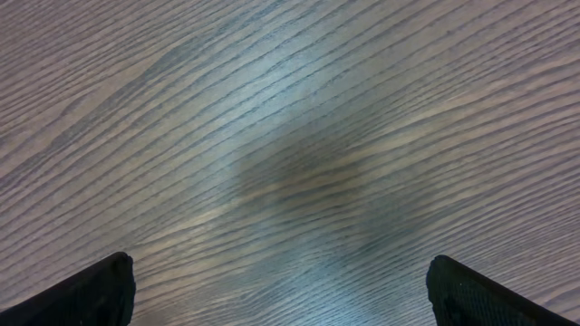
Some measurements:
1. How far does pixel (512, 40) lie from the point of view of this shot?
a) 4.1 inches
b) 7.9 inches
b) 7.9 inches
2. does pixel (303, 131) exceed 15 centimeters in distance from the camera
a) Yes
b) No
a) Yes
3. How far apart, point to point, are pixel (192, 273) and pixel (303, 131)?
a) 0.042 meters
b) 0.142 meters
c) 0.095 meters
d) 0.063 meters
b) 0.142 meters
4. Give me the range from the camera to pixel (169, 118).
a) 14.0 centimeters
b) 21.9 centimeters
b) 21.9 centimeters
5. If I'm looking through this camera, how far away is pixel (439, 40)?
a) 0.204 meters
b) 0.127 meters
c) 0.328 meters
a) 0.204 meters
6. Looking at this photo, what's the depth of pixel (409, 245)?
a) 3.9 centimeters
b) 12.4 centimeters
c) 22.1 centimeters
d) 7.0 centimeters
c) 22.1 centimeters
